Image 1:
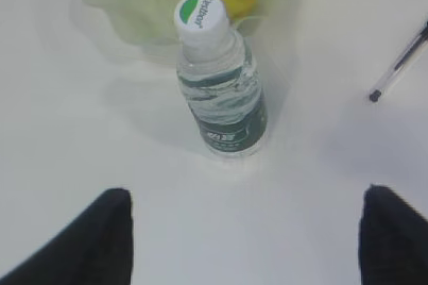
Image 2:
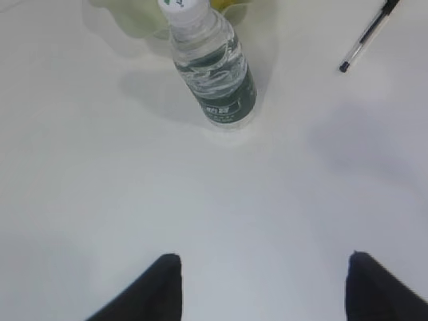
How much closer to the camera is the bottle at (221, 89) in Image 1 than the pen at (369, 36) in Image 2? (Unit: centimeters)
7.8 cm
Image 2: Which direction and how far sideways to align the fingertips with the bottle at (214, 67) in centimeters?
left by 3.7 cm
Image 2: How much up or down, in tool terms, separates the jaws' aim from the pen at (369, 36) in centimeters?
up by 6.3 cm
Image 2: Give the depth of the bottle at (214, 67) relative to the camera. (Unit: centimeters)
31.3 cm
